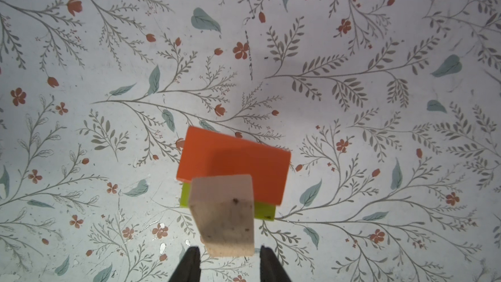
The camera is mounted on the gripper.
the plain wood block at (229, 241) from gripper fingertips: 1.2 centimetres
